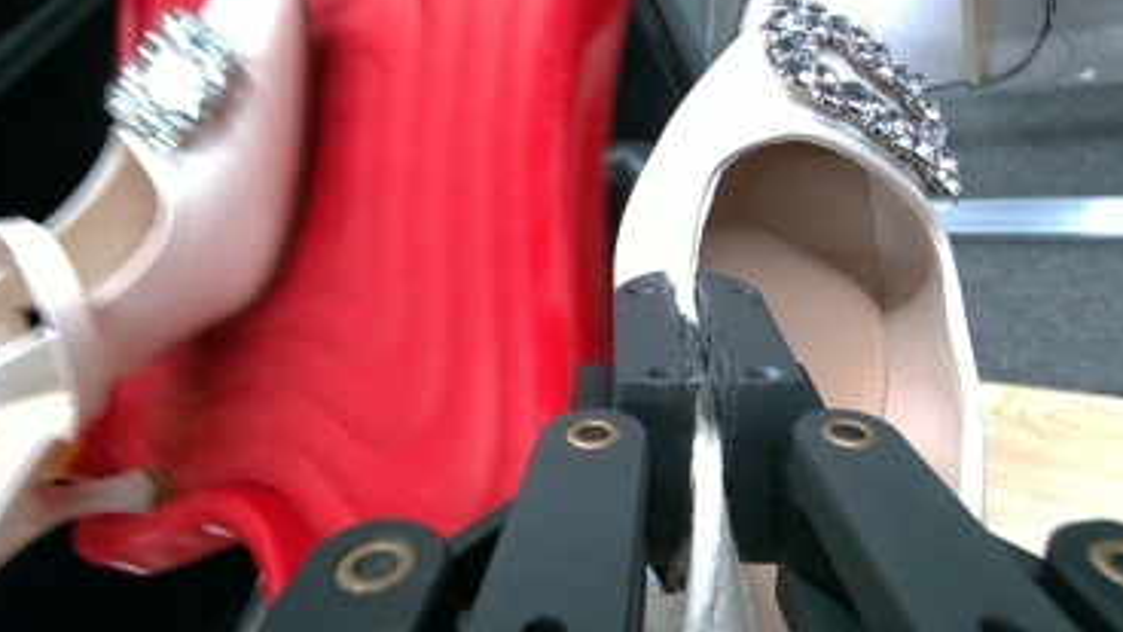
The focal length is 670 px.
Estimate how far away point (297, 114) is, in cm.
21.7
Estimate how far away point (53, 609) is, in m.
0.800
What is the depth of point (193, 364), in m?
0.262
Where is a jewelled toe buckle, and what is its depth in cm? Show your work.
Position in the image: (169, 90)
Opposite edges: (137, 134), (210, 32)
Apparent span = sqrt((210 - 137)^2 + (134 - 32)^2) = 125 px
True span: about 3.9 cm
Depth = focal length * true span / apparent span = 670 * 3.9 / 125 = 20.9 cm
